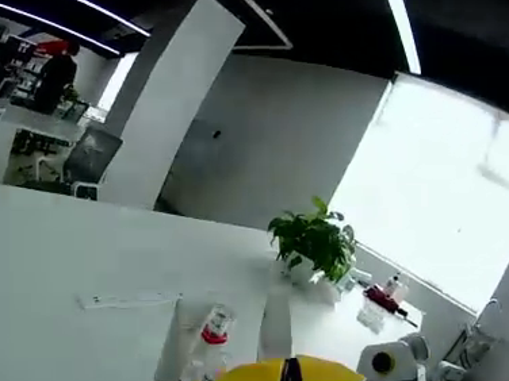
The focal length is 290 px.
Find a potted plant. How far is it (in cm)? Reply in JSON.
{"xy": [316, 242], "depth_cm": 113.4}
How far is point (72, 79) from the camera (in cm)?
296.0
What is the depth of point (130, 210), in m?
1.06
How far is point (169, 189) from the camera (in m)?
3.83
